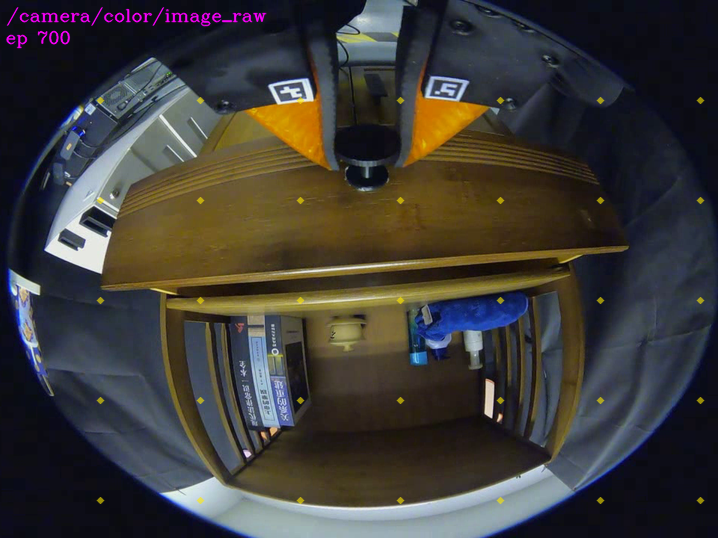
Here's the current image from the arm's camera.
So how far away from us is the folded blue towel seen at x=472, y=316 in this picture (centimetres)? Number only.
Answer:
35.3
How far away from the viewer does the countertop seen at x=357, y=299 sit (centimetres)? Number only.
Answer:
25.8
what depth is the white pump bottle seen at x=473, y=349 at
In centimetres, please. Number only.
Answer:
52.8
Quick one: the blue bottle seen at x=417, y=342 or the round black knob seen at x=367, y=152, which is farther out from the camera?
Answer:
blue bottle
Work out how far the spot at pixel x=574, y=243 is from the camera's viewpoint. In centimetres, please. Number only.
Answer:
13.7
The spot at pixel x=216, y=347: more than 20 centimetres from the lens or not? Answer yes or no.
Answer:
Yes
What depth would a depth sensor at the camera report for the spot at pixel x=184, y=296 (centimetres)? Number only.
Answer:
26.2
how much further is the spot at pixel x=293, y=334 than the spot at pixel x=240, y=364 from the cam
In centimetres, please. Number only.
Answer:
10.0
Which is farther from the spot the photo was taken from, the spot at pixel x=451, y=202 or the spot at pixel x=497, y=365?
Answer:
spot at pixel x=497, y=365
